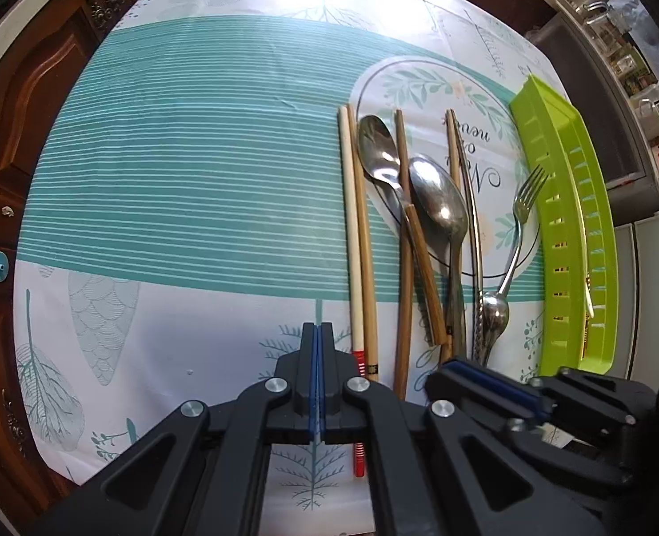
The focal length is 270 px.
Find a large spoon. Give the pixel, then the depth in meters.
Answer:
(437,195), 0.154 meters

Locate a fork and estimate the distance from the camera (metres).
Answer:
[519,235], 0.181 metres

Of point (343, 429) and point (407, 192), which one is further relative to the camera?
point (407, 192)

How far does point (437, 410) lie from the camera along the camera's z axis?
0.07 meters

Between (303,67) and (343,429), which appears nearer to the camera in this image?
(343,429)

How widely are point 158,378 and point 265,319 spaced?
0.242ft

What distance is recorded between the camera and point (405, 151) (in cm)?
16.1

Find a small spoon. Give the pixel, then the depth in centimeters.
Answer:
(377, 155), 15.6 centimeters

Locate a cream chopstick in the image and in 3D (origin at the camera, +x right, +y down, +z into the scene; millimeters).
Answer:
[350, 221], at (12, -26, 151)

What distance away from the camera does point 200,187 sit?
0.451 feet

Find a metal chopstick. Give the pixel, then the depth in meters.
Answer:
(475, 226), 0.169 meters

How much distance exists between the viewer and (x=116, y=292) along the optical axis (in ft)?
0.40

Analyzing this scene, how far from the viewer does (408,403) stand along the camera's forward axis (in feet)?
0.24

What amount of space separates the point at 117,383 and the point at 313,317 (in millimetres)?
129

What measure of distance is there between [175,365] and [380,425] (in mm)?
117

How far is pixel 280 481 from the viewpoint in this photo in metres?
0.13

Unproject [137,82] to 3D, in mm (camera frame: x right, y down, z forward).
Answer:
(-143, -138, 130)

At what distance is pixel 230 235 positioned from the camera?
0.457 feet

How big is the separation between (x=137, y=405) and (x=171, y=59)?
24.3 cm

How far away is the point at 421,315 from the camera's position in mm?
159

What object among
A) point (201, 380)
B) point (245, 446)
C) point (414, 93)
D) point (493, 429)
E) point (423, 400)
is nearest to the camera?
point (245, 446)

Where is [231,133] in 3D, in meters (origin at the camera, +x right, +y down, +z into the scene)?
(-0.059, -0.081, 0.144)
